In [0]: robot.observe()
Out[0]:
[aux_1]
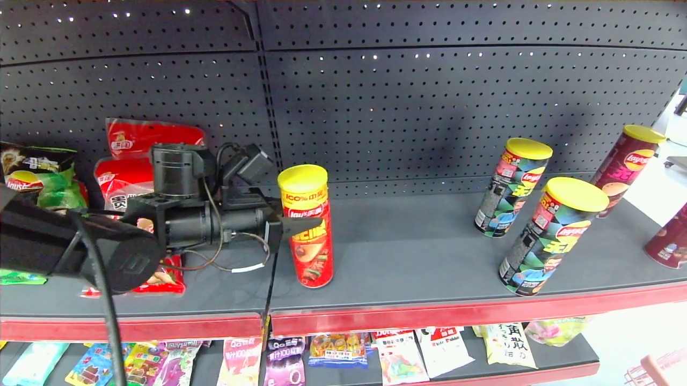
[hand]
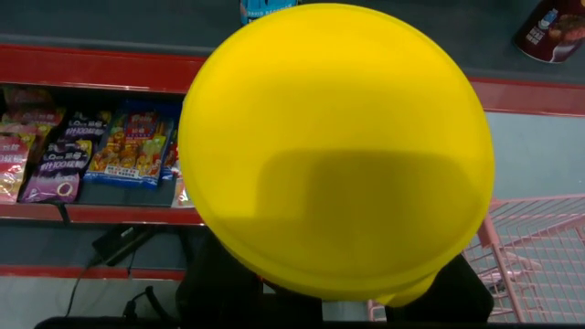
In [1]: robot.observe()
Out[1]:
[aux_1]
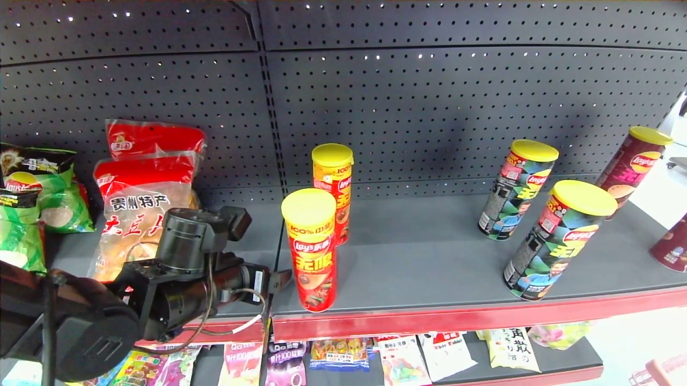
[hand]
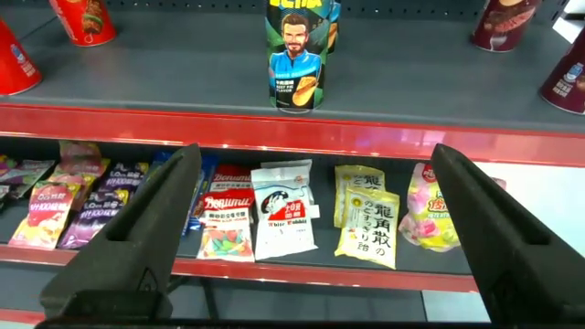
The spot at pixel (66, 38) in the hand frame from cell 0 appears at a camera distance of 0.32 m.
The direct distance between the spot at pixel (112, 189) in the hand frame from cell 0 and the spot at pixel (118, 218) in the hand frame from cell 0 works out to 0.07 m.
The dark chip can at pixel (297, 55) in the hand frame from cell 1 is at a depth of 0.30 m.
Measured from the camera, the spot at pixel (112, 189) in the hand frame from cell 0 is 0.68 m away.
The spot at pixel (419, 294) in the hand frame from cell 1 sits 1.00 m from the camera.
